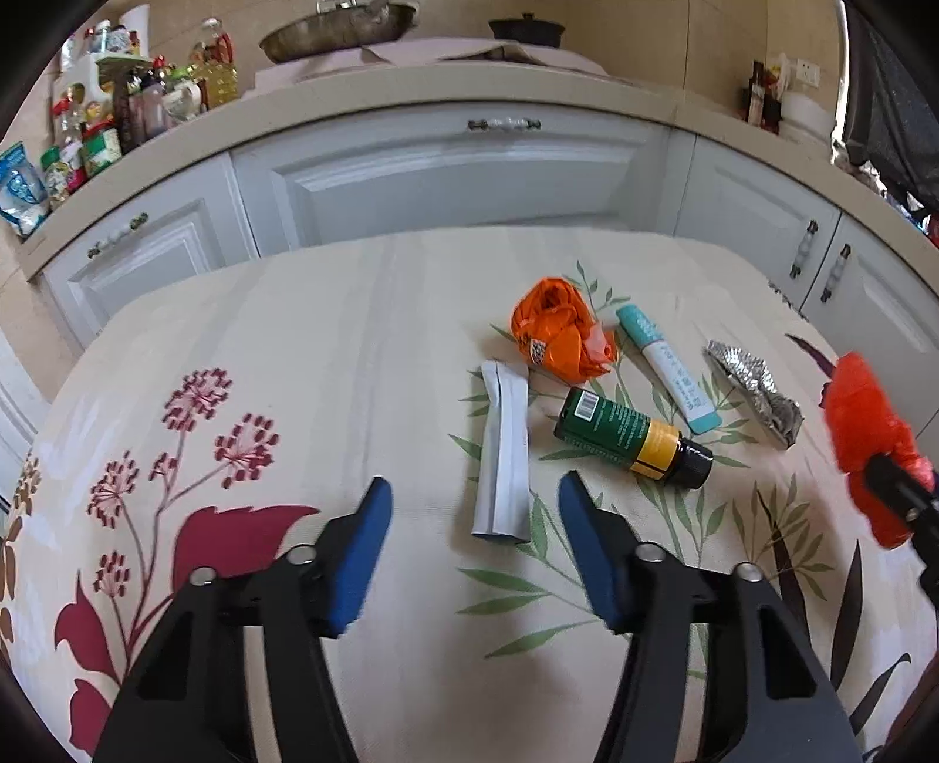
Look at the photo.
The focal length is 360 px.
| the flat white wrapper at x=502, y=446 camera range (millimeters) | 137 |
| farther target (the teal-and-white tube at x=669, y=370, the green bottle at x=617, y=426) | teal-and-white tube |
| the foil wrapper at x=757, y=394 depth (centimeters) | 15.8 |
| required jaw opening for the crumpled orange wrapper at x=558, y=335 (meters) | 0.041 |
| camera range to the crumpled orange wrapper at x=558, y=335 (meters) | 0.164 |
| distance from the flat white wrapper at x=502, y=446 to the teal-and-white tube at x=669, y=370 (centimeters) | 10.7 |
